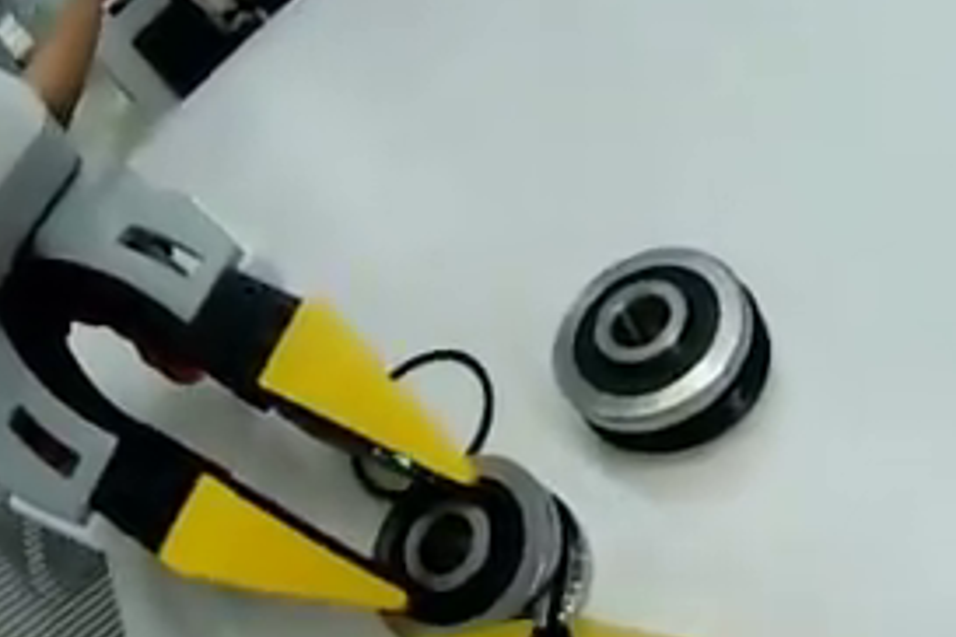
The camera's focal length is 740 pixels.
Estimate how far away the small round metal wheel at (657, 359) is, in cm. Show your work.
True span: about 4.0 cm
Opposite edges: (590, 426), (737, 280)
Apparent span = sqrt((737 - 590)^2 + (426 - 280)^2) = 207 px
Distance from the camera = focal length * true span / apparent span = 740 * 4.0 / 207 = 14.3 cm
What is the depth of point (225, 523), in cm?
12.7
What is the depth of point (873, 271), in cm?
14.8
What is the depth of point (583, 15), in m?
0.289
